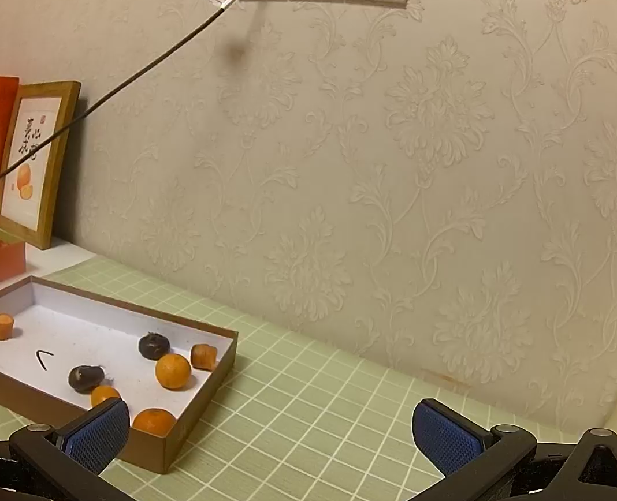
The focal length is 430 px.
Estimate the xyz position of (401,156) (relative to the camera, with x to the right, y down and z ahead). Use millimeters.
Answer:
(124, -126, 558)

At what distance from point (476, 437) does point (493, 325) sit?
495mm

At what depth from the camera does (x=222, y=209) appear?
68.5 centimetres

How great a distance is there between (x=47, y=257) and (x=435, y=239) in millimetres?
698

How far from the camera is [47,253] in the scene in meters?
0.760

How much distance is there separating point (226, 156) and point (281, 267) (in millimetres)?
196

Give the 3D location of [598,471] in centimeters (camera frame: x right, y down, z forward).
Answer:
(6.4, 4.5, 6.9)

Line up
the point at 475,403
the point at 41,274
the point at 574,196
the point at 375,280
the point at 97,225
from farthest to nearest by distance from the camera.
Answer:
the point at 97,225, the point at 41,274, the point at 375,280, the point at 475,403, the point at 574,196

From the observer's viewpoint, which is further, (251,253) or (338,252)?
(251,253)

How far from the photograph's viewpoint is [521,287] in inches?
20.42

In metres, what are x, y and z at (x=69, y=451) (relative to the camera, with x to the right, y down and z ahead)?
(-0.055, 0.045, 0.081)

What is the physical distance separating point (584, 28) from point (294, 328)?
617mm

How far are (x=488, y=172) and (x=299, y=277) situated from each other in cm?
31.3

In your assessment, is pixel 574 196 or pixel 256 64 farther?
pixel 256 64

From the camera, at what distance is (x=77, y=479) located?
61mm

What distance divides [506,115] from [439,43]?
0.127 metres

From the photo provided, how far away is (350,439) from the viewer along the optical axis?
425 mm

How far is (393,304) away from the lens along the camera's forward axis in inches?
23.51

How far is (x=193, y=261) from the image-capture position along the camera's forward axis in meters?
0.725

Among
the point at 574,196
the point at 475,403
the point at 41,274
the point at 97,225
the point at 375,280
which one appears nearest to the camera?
the point at 574,196

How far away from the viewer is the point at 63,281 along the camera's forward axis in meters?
0.639

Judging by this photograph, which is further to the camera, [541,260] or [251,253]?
[251,253]

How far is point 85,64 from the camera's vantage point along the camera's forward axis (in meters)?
0.760
